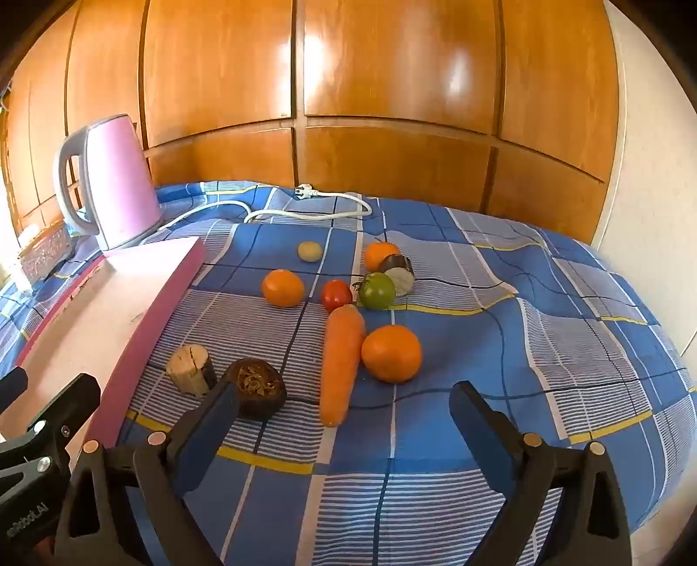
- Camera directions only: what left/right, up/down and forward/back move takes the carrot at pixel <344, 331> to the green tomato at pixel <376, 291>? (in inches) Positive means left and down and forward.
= -1.1, -1.2, 1.6
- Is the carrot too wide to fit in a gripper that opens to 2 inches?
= Nope.
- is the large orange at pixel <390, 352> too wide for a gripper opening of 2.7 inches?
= Nope.
